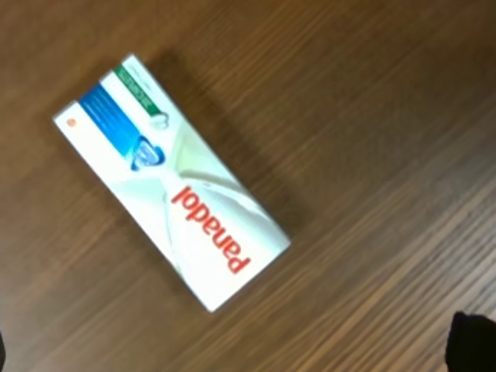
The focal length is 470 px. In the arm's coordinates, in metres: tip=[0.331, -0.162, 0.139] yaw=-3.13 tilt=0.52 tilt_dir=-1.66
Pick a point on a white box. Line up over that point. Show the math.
White box: pixel (194, 208)
Going straight down, the gripper lands at: (222, 260)
Offset right in the picture ≈ -0.013 m
Offset up in the picture ≈ 0.024 m
Picture right, in the arm's axes = (cos(yaw), sin(yaw)) = (cos(-3.13), sin(-3.13)) = (-1.000, -0.012)
Picture up, in the arm's axes = (-sin(yaw), cos(yaw)) = (0.012, -1.000)
Move = offset right * picture right + offset up * picture up = -0.013 * (-1.000, -0.012) + 0.024 * (0.012, -1.000) = (0.013, -0.024) m
New position = tip + move = (0.331, -0.162) + (0.013, -0.024) = (0.344, -0.186) m
Length of the move = sqrt(0.013^2 + (-0.024)^2) = 0.027 m
Lined up already (within 0.02 m)? 0.027 >= 0.02, so no
